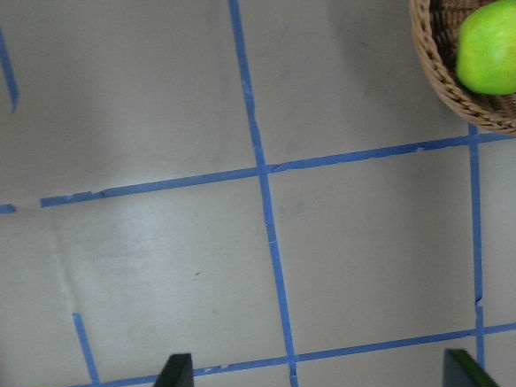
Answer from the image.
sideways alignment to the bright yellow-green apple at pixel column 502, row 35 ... 18.7 centimeters to the right
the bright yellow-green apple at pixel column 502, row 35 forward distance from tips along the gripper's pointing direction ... 23.2 centimeters
